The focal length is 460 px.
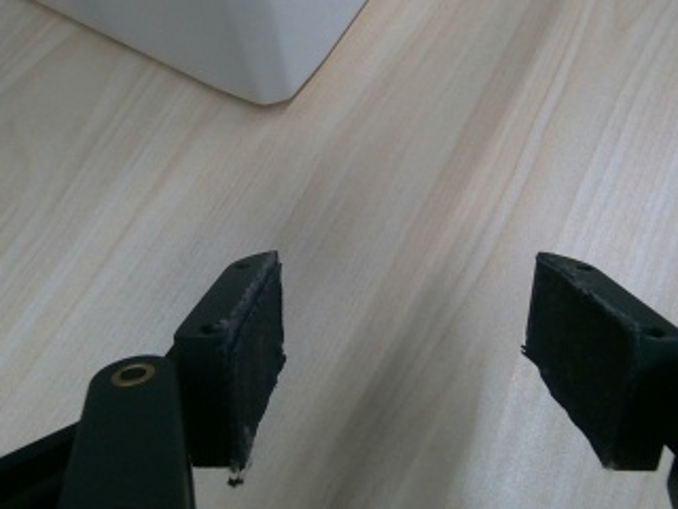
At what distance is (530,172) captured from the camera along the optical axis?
0.522 feet

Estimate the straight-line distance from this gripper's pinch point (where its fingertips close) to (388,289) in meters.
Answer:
0.037

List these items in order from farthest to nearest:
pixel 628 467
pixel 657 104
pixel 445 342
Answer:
1. pixel 657 104
2. pixel 445 342
3. pixel 628 467

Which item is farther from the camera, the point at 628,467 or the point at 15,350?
the point at 15,350

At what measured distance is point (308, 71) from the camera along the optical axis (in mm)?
162

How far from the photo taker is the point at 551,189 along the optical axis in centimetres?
15.7

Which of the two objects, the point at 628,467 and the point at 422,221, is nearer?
the point at 628,467

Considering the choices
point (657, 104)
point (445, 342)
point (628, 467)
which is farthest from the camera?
point (657, 104)

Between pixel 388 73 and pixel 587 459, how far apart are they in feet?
0.482

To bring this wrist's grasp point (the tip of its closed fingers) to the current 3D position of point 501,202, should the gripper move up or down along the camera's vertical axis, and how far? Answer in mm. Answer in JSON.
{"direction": "up", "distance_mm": 26}

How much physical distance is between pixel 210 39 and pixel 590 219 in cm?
13.6

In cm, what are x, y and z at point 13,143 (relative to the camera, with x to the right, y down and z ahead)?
(-11.7, -4.0, 17.2)

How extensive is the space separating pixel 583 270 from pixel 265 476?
105mm

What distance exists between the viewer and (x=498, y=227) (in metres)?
0.154

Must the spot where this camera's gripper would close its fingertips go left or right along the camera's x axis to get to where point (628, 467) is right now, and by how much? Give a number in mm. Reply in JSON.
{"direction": "right", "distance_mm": 30}

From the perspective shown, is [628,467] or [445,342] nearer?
[628,467]

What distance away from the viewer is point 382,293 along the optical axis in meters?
0.150

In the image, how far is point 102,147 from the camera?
0.170 meters

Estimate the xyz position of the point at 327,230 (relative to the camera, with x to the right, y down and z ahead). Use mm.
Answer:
(-4, -8, 157)

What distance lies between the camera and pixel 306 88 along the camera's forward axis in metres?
0.173

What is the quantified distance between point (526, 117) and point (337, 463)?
135mm

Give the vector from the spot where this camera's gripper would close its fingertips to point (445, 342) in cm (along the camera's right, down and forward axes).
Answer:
(1.7, 2.0, 3.1)

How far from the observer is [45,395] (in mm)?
146

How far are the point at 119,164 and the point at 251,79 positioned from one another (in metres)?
0.057

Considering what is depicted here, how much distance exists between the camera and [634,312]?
0.071 meters

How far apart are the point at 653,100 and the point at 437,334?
12.2 cm

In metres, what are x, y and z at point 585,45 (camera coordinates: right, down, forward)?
(0.097, -0.082, 0.173)
